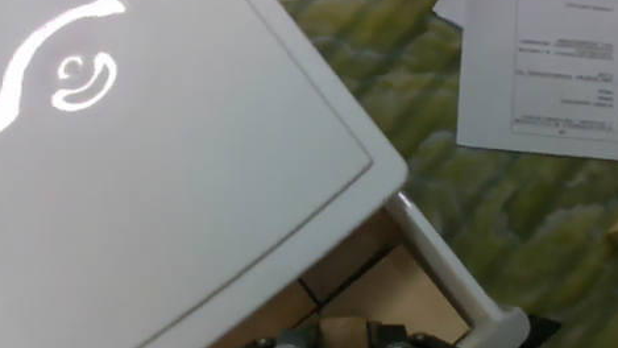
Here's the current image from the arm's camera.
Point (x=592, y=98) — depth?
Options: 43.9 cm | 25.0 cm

43.9 cm

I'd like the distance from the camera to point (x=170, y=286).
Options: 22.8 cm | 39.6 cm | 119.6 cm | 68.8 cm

22.8 cm

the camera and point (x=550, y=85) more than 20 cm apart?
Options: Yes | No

Yes

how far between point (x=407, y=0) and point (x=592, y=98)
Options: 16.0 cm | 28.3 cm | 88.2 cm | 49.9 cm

16.0 cm

